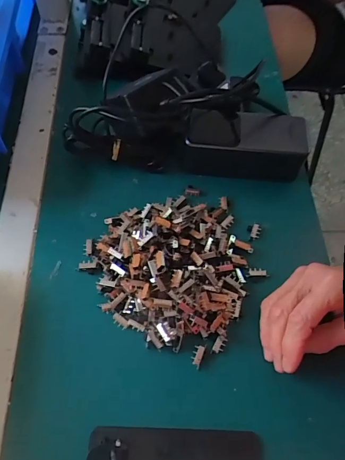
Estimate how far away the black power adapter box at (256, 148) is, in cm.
38.6
